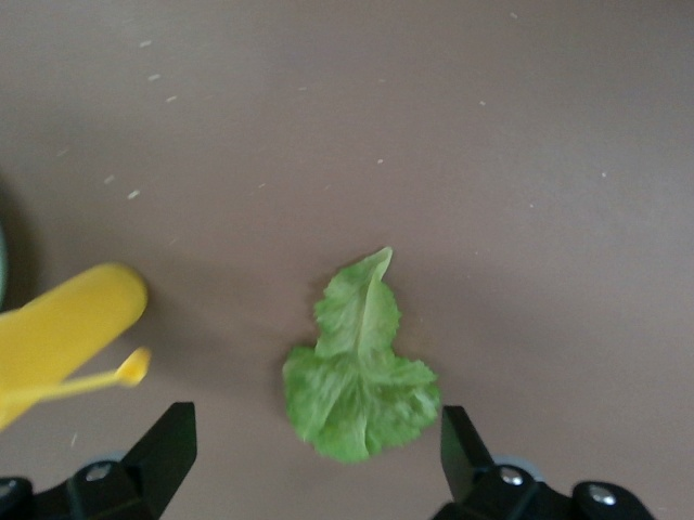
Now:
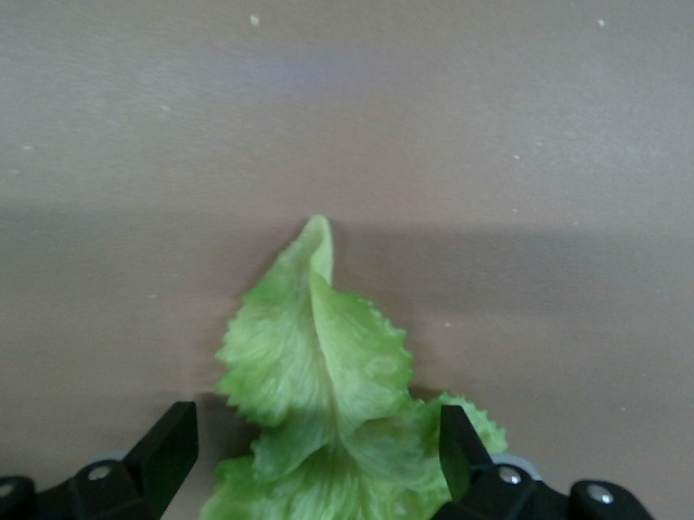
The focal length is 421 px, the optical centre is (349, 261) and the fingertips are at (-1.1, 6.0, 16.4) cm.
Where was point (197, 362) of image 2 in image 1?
[307, 292]
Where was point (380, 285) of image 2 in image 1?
[401, 287]
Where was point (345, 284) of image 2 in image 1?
[387, 281]
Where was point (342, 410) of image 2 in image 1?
[362, 337]
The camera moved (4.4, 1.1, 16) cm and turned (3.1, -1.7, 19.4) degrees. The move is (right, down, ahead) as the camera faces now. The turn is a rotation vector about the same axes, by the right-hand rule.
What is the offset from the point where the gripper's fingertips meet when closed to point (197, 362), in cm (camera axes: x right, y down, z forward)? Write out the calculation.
In image 1: (307, 292)
Lens distortion: small
Corrected for the turn = (307, 292) rotated by (-3.1, 1.7, -19.4) degrees = (336, 325)
Shift in x = 336 - 197 = 139 px
Pixels from centre = 336 - 349 = -13 px
Depth = (focal length * move right - pixels from centre * move ahead) / shift = (421 * 4.4 - (-13) * 16) / 139 = (1852.4 - (-208)) / 139 = 2060.4 / 139 = 14.8 cm
Right of the camera = (x - centre x) * depth / focal length = (197 - 349) * 14.8 / 421 = -5.3 cm
Down from the camera = (y - centre y) * depth / focal length = (362 - 261) * 14.8 / 421 = 3.6 cm
From the fingertips = (right, down, depth) - fingertips = (-5.3, 3.6, 14.8) - (-1.1, 6.0, 16.4) = (-4.2, -2.4, -1.6) cm
If I closed now, would that point be between the fingertips? no
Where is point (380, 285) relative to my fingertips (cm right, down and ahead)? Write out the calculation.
In image 1: (401, 287)
Lens distortion: small
Corrected for the turn = (401, 287) rotated by (-3.1, 1.7, -19.4) degrees = (423, 289)
Shift in x = 423 - 380 = 43 px
Pixels from centre = 423 - 349 = 74 px
Depth = (focal length * move right - pixels from centre * move ahead) / shift = (421 * 4.4 - 74 * 16) / 43 = (1852.4 - 1184) / 43 = 668.4 / 43 = 15.5 cm
Right of the camera = (x - centre x) * depth / focal length = (380 - 349) * 15.5 / 421 = 1.1 cm
Down from the camera = (y - centre y) * depth / focal length = (285 - 261) * 15.5 / 421 = 0.9 cm
From the fingertips = (right, down, depth) - fingertips = (1.1, 0.9, 15.5) - (-1.1, 6.0, 16.4) = (2.2, -5.1, -0.9) cm
If I closed now, would that point be between the fingertips? no
